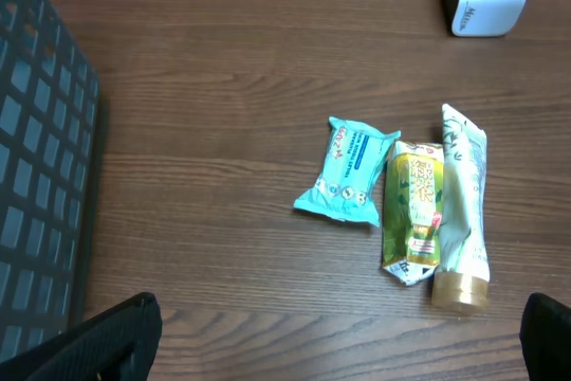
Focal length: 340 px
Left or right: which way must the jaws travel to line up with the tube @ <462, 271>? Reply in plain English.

To reach the tube @ <462, 271>, the hand has to go right.

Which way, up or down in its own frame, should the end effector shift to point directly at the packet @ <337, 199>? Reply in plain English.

In the gripper frame, pointing straight at the packet @ <337, 199> requires the gripper to move down.

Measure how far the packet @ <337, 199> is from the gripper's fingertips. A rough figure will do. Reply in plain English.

The straight-line distance between the gripper tips and the packet @ <337, 199> is 10 in.

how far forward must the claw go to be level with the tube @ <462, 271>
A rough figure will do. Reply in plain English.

The gripper's remaining advance to be level with the tube @ <462, 271> is 7 in.

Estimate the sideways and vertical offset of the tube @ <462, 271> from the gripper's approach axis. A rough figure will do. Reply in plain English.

The alignment correction needed for the tube @ <462, 271> in the gripper's own frame is 4 in to the right and 5 in down.

